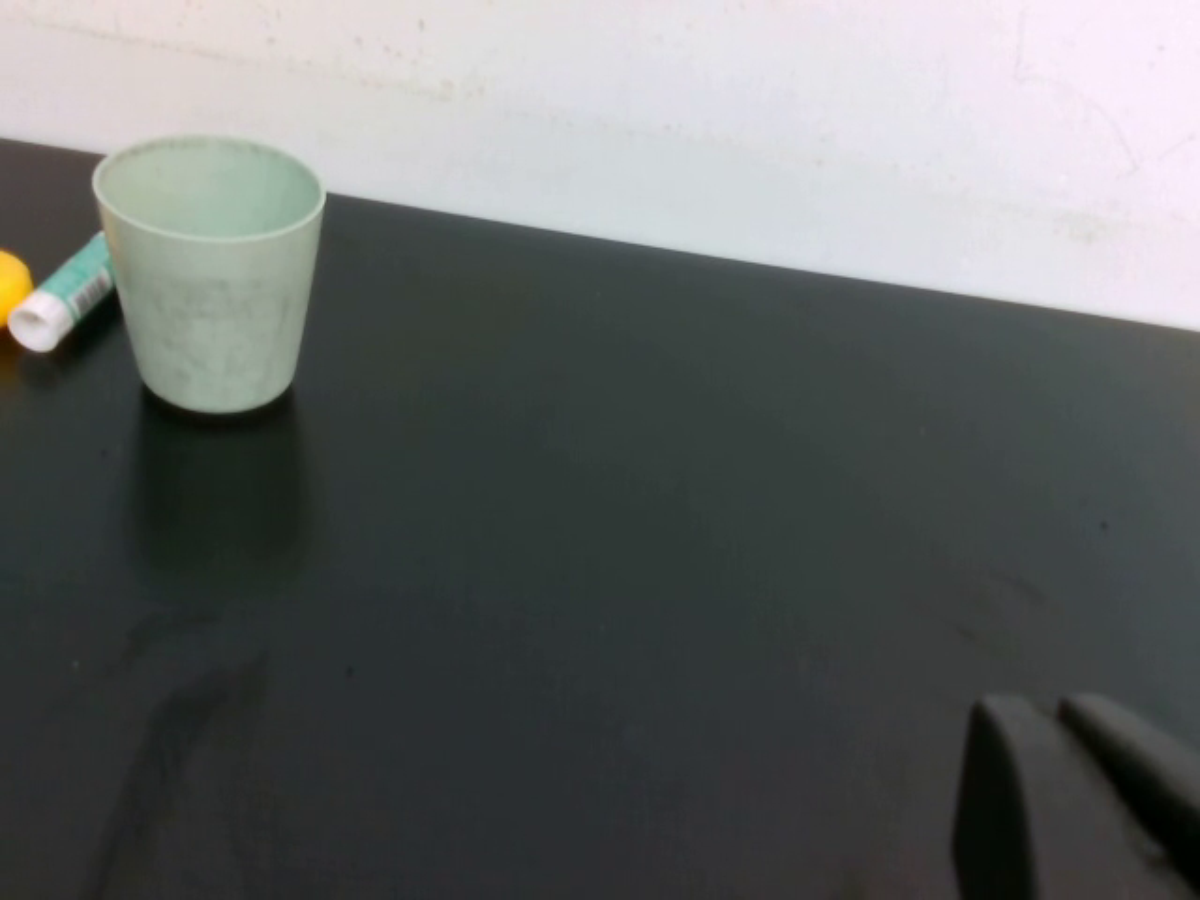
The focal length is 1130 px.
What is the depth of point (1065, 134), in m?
0.609
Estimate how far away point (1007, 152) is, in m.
0.616
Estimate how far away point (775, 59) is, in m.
0.584
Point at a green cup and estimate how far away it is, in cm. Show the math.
Pixel: (210, 220)
Edge pixels: (210, 137), (210, 413)
Span in pixels = 413 - 137 = 276 px
Actual span: about 11.0 cm
Depth = focal length * actual span / span in pixels = 1130 * 11.0 / 276 = 45.0 cm
